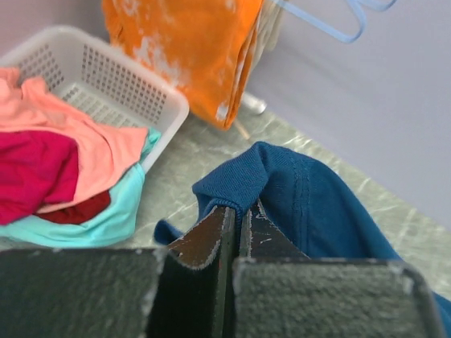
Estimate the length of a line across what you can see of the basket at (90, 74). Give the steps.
Actual size ≈ 26.7 cm
Opposite edges: (31, 38), (171, 137)
Size in the image = √((171 - 31)² + (137 - 38)²) = 171 px
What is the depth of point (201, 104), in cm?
52.8
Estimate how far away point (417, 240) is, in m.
0.760
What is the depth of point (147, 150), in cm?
49.6
